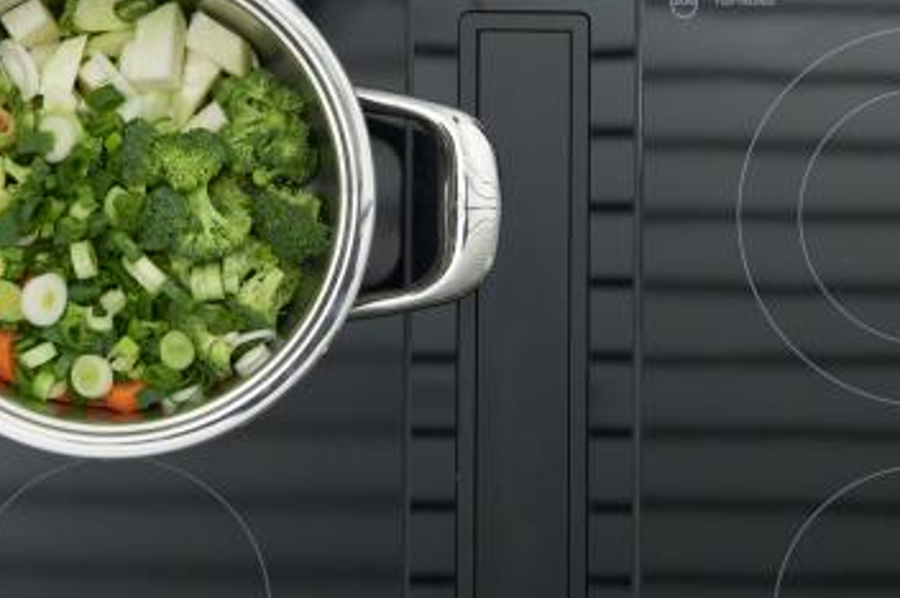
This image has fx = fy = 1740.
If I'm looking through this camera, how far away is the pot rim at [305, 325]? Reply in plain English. The camera is 84.0 cm from the pot rim at [305, 325].
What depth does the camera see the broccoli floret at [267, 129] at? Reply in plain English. Around 87.7 cm.
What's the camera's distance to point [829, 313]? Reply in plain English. Close to 98.8 cm.
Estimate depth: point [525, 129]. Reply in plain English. 97.0 cm, roughly.
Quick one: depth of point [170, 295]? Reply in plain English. The depth is 88.5 cm.
